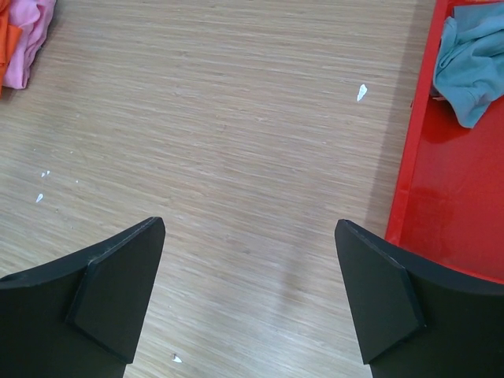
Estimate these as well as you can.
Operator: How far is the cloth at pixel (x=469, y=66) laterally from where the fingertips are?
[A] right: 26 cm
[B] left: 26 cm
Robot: A
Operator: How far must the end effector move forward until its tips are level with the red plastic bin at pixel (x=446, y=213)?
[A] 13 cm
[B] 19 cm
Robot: A
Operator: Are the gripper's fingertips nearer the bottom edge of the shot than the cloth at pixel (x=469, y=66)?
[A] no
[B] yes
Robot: B
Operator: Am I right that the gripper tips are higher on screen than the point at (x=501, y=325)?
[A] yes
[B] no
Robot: A
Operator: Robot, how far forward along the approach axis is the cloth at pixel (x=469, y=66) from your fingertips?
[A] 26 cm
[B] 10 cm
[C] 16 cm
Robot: A
